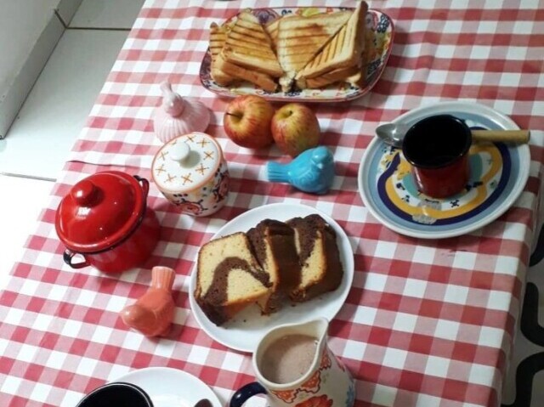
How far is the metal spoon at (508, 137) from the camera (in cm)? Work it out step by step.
Opposite edges: (375, 133), (529, 140)
True span parallel to the image plane ≈ 21.4 cm
Span in the image = √((529 − 375)² + (140 − 133)²) = 154 px
Focal length ≈ 690 px
Depth = focal length × true span / span in the image = 690 × 21.4 / 154 = 95.9 cm
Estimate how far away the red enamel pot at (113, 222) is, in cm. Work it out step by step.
Opposite edges: (54, 224), (159, 224)
True span parallel to the image plane ≈ 15.3 cm
Span in the image = 159 − 54 = 105 px
Depth = focal length × true span / span in the image = 690 × 15.3 / 105 = 100.5 cm
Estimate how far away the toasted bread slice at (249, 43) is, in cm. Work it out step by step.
Opposite edges: (247, 10), (274, 77)
True span parallel to the image plane ≈ 12.4 cm
Span in the image = √((274 − 247)² + (77 − 10)²) = 72 px
Depth = focal length × true span / span in the image = 690 × 12.4 / 72 = 118.8 cm
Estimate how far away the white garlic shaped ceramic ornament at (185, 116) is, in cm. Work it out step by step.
Opposite edges: (164, 81), (164, 143)
True span parallel to the image plane ≈ 10.3 cm
Span in the image = 143 − 81 = 62 px
Depth = focal length × true span / span in the image = 690 × 10.3 / 62 = 114.6 cm
